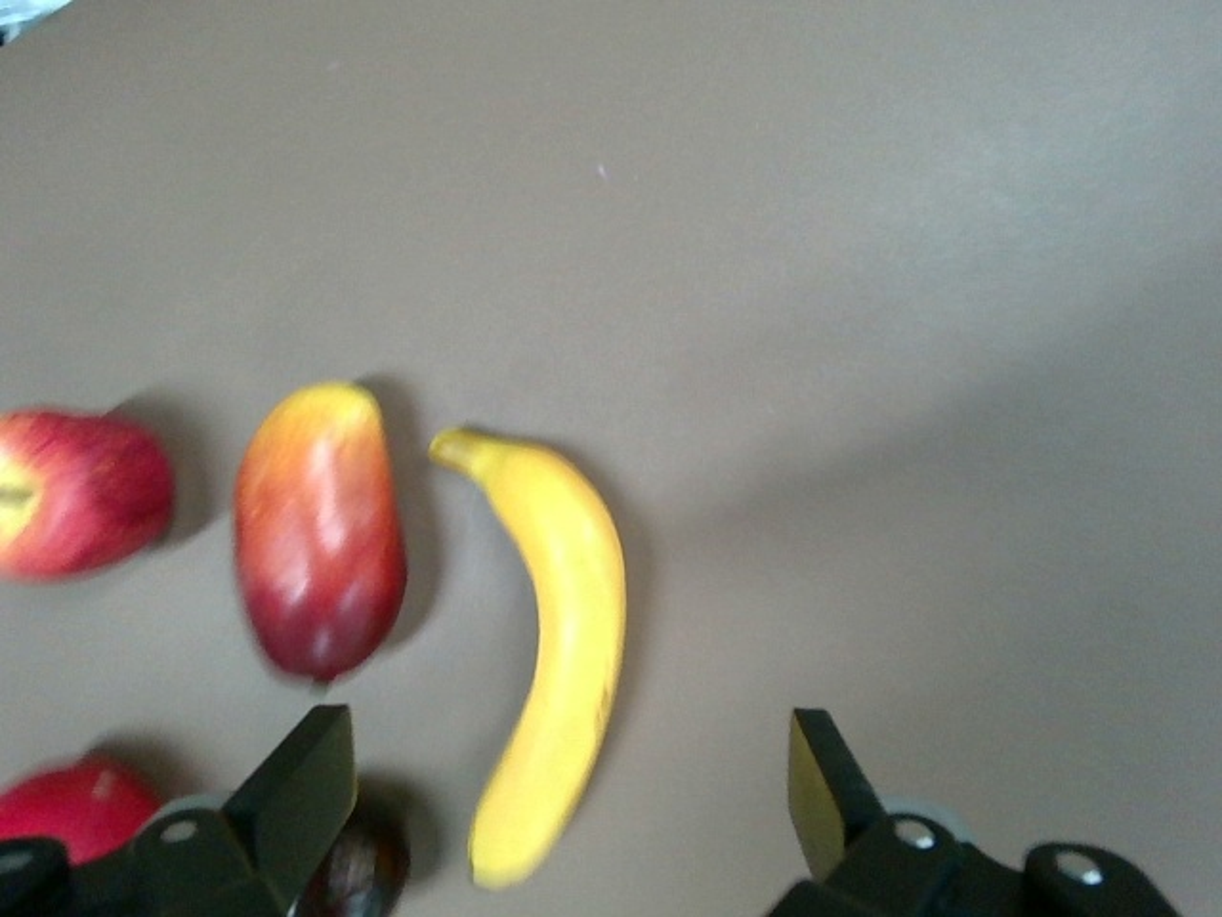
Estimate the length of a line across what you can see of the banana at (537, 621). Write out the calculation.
Actual size ≈ 16.5 cm
Edge pixels: (520, 440), (559, 839)
Size in the image = √((559 − 520)² + (839 − 440)²) = 401 px
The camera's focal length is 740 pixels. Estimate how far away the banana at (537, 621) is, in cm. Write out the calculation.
Depth = focal length × actual size ÷ size in the image = 740 × 16.5 ÷ 401 = 30.4 cm
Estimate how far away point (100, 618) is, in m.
0.343
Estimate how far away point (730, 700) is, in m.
0.319
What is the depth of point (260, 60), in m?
0.323
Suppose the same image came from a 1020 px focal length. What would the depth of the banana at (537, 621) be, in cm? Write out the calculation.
Depth = focal length × actual size ÷ size in the image = 1020 × 16.5 ÷ 401 = 42.0 cm
